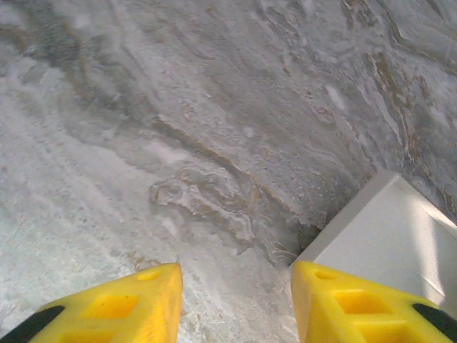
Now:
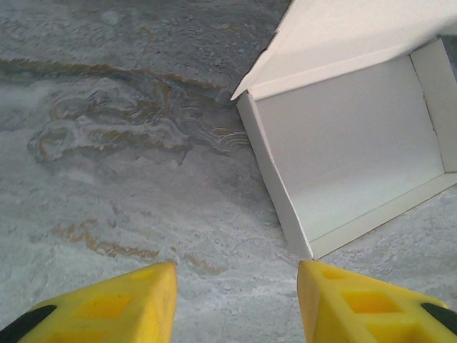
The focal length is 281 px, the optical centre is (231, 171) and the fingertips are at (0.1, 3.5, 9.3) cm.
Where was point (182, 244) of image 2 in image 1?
[207, 316]
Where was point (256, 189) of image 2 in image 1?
[282, 303]
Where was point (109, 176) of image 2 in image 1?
[187, 236]
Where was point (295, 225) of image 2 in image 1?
out of view
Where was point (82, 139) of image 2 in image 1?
[185, 201]
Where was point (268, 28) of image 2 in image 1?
[345, 188]
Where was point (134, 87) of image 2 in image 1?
[238, 183]
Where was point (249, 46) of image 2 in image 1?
[327, 194]
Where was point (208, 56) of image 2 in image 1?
[297, 187]
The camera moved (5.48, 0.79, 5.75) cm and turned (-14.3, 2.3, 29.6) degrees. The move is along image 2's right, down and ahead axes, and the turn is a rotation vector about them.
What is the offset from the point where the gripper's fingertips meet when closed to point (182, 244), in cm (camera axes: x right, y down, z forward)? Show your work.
Match in image 1: (207, 316)
Lens distortion: small
Without the rotation = (207, 316) rotated by (14.3, -2.3, -29.6) degrees = (250, 235)
Disparity in x = 250 - 182 = 68 px
Pixels from centre = 250 - 231 = 19 px
Depth = (focal length * move right - pixels from centre * move ahead) / disparity = (281 * 5.48 - 19 * 5.75) / 68 = (1539.88 - 109.25) / 68 = 1430.63 / 68 = 21.0 cm
Right of the camera = (x - centre x) * depth / focal length = (182 - 231) * 21.0 / 281 = -3.7 cm
Down from the camera = (y - centre y) * depth / focal length = (244 - 171) * 21.0 / 281 = 5.5 cm
Offset = (right, down, depth) - fingertips = (-3.7, 5.5, 21.0) - (0.1, 3.5, 9.3) = (-3.8, 2.0, 11.7) cm
Is that point where the fingertips would close? no
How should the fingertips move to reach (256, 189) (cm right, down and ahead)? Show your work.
Match in image 1: (282, 303)
Lens distortion: small
Without the rotation = (282, 303) rotated by (14.3, -2.3, -29.6) degrees = (305, 192)
Disparity in x = 305 - 256 = 49 px
Pixels from centre = 305 - 231 = 74 px
Depth = (focal length * move right - pixels from centre * move ahead) / disparity = (281 * 5.48 - 74 * 5.75) / 49 = (1539.88 - 425.5) / 49 = 1114.38 / 49 = 22.7 cm
Right of the camera = (x - centre x) * depth / focal length = (256 - 231) * 22.7 / 281 = 2.0 cm
Down from the camera = (y - centre y) * depth / focal length = (189 - 171) * 22.7 / 281 = 1.5 cm
Offset = (right, down, depth) - fingertips = (2.0, 1.5, 22.7) - (0.1, 3.5, 9.3) = (1.9, -2.0, 13.4) cm
Is that point where the fingertips would close? no
